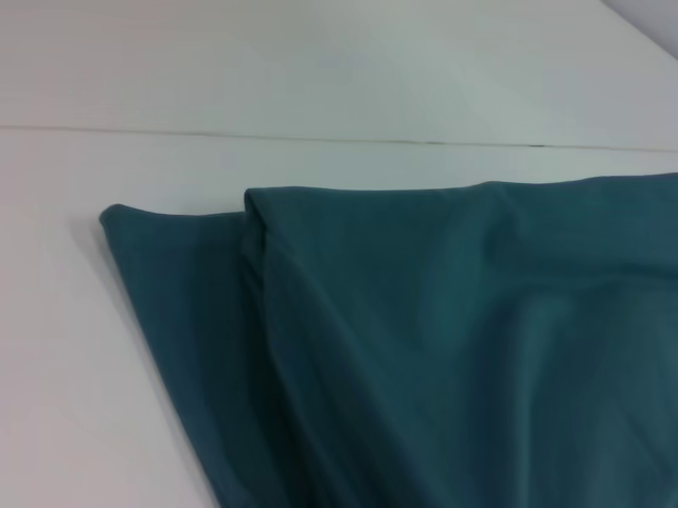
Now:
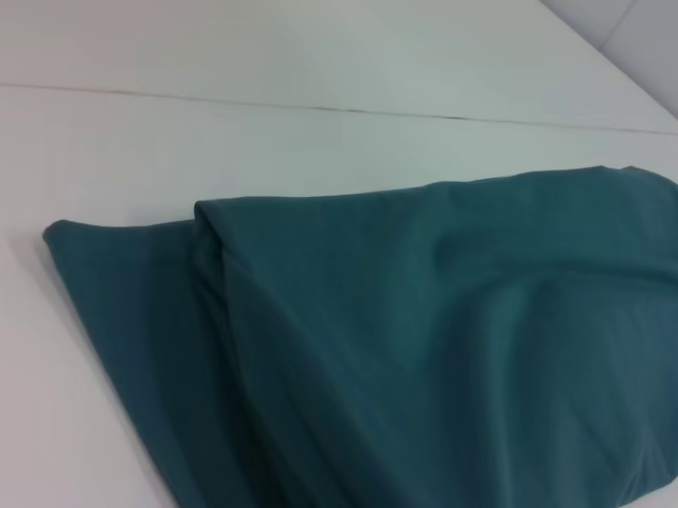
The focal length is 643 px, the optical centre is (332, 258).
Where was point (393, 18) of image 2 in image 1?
[470, 42]
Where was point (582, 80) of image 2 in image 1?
[672, 101]
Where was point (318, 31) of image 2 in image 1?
[393, 60]
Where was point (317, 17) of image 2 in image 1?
[392, 45]
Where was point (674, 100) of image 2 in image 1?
out of view
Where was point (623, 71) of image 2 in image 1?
out of view
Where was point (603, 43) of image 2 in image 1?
out of view
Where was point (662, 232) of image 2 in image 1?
out of view
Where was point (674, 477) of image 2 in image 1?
out of view
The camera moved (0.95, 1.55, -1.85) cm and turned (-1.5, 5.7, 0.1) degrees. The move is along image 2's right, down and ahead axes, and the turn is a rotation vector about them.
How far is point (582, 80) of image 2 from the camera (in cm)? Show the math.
In image 1: (672, 101)
Lens distortion: small
Corrected for the turn = (672, 101) rotated by (1.5, -5.7, -0.1) degrees = (596, 90)
Shift in x = 596 - 582 = 14 px
Pixels from centre = 596 - 332 = 264 px
Depth = (focal length * move right - pixels from centre * move ahead) / shift = (643 * 0.95 - 264 * (-1.85)) / 14 = (610.85 - (-488.4)) / 14 = 1099.25 / 14 = 78.5 cm
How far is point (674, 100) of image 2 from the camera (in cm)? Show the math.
In image 1: out of view, so can't triangulate
Depth by eye ~ 88.0 cm
